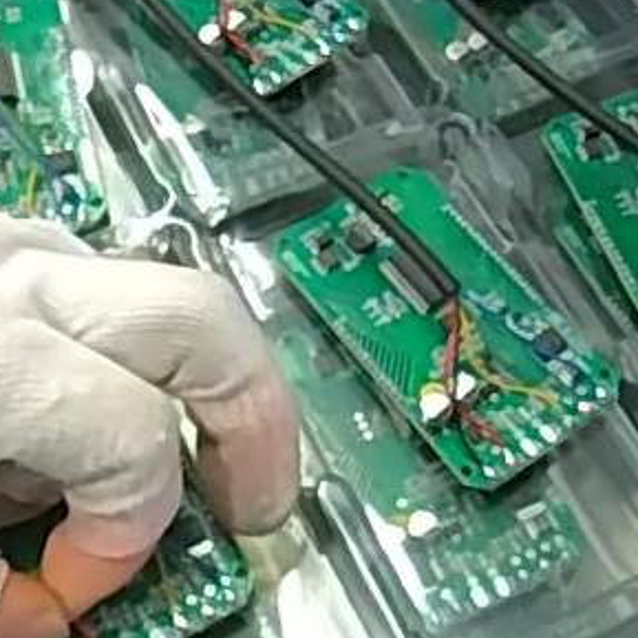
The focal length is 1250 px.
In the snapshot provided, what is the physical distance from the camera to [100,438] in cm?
20.5

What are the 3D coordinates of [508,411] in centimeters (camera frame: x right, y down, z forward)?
(3.9, 1.9, 25.2)

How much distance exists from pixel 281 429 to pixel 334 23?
0.408 ft

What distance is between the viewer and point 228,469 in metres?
0.226

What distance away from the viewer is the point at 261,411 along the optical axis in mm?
222

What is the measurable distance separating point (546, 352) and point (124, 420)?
95 mm

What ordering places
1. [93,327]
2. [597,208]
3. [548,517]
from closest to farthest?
[93,327], [548,517], [597,208]

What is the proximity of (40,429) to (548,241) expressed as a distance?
133 mm

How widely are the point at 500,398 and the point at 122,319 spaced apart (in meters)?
0.081

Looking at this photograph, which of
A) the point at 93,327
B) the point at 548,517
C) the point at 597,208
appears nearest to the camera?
the point at 93,327

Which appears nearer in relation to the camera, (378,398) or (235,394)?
(235,394)

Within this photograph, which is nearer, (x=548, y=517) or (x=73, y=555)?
(x=73, y=555)

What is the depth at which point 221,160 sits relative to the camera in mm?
306

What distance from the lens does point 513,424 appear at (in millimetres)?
251

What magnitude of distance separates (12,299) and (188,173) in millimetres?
106

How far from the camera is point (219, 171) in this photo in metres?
0.305

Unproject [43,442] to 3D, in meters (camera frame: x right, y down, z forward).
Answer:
(-0.044, 0.020, 0.202)

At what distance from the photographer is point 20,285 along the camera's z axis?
20.9 centimetres

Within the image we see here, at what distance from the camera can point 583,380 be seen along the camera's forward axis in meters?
0.255

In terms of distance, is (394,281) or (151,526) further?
(394,281)

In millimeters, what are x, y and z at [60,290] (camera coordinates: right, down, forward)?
(-43, -5, 213)

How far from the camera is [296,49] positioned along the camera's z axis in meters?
0.302
